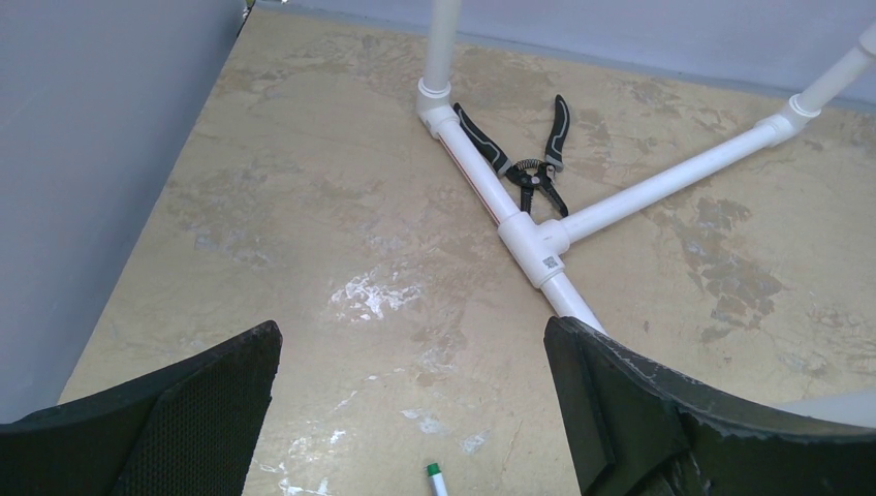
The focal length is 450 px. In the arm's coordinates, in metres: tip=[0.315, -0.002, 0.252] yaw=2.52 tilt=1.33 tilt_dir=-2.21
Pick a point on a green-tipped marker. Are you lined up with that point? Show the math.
Green-tipped marker: pixel (433, 470)
Spot straight below the gripper: (410, 418)
Error right in the image ≈ 0.017 m
Error up in the image ≈ -0.038 m
Image right, in the arm's axes = (cos(yaw), sin(yaw)) = (cos(2.52), sin(2.52)) = (-0.813, 0.582)
Image up, in the arm's axes = (-sin(yaw), cos(yaw)) = (-0.582, -0.813)
Move = error right × image right + error up × image up = 0.017 × (-0.813, 0.582) + (-0.038) × (-0.582, -0.813) = (0.008, 0.041) m
Target = tip + move = (0.315, -0.002) + (0.008, 0.041) = (0.323, 0.039) m
Length of the move = √(0.008² + 0.041²) = 0.042 m
Lined up (within 0.02 m)? 0.042 ≥ 0.02, so no
